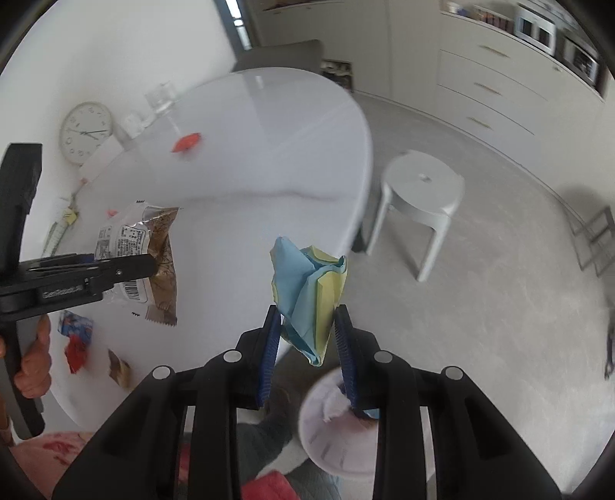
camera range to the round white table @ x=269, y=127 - 42.8cm.
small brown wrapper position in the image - x=119, y=371
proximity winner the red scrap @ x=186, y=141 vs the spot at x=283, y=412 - The red scrap @ x=186, y=141.
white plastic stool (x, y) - x=419, y=192
